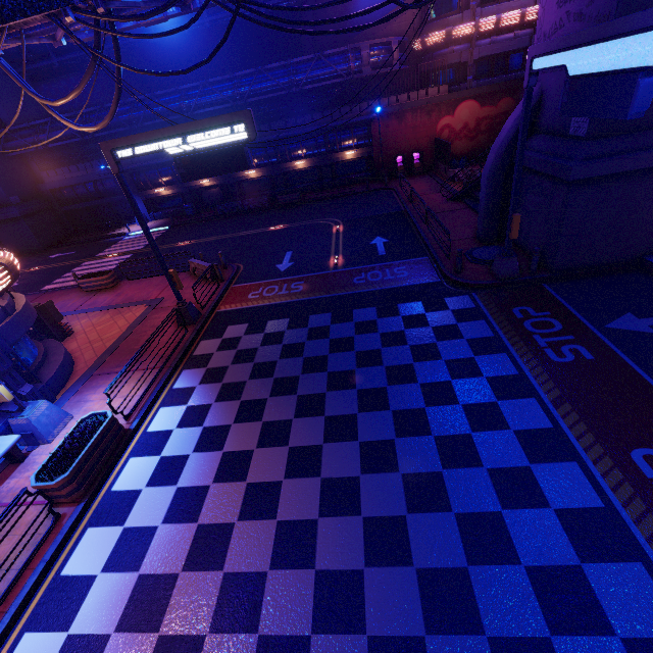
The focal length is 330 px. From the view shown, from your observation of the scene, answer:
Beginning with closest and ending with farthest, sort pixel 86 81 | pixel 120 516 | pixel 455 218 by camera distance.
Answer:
1. pixel 120 516
2. pixel 86 81
3. pixel 455 218

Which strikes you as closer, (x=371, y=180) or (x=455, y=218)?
(x=455, y=218)

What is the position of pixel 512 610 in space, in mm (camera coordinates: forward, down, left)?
(5172, 4501, -2950)

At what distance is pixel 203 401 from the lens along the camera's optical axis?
10523 mm

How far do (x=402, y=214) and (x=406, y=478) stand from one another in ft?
63.7

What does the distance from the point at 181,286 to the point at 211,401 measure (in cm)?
599

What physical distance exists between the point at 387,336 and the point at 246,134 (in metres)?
8.19

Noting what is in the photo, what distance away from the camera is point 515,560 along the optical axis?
5.69 metres

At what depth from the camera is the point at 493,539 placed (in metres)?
6.01

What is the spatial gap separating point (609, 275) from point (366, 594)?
1357 centimetres

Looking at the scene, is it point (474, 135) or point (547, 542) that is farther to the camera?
point (474, 135)

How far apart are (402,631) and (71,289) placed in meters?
25.5

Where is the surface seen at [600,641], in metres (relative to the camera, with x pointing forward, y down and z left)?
(4.74, 4.57, -3.98)

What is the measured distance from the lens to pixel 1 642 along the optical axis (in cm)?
601

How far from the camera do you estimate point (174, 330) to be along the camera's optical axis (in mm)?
14438

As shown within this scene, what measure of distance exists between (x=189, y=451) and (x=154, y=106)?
110 ft

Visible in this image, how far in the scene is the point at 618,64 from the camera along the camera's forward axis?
258 inches

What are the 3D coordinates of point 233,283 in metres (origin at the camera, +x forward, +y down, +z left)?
(18.12, -2.41, 5.18)

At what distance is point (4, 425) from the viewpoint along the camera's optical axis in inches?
399

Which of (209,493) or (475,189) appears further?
(475,189)

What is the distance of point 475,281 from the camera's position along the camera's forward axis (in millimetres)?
13289

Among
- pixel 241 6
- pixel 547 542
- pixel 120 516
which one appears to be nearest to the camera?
pixel 547 542

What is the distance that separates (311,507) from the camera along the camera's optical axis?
709cm
